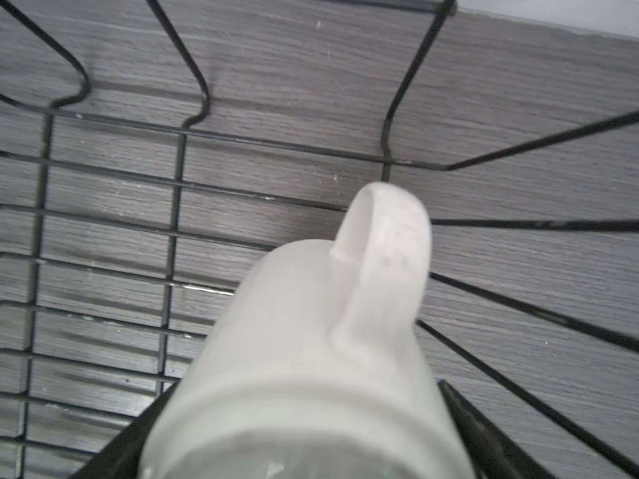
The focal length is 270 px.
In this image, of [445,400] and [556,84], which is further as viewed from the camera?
[556,84]

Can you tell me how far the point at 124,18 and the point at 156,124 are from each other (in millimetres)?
61

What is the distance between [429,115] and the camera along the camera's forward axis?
0.530ft

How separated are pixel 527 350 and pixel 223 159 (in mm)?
218

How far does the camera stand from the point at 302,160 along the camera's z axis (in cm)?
16.3

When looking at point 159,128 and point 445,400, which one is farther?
point 159,128

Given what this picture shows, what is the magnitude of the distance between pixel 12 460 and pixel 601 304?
39.5 cm

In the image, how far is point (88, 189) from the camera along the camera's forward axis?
16.2cm

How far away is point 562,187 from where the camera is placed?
165 mm

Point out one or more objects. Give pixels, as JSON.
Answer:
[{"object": "mug", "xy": [309, 352]}]

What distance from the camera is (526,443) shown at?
66mm

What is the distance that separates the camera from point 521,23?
161 millimetres

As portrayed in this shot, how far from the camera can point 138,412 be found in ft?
0.564

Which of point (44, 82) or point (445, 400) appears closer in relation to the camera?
point (445, 400)

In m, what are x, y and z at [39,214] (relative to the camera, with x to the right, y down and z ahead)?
(-0.178, -0.015, 0.164)

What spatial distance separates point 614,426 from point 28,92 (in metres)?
0.410

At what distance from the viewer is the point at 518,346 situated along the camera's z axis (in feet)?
0.557

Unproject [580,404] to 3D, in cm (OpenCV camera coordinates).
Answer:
(16.2, 9.6, 17.1)
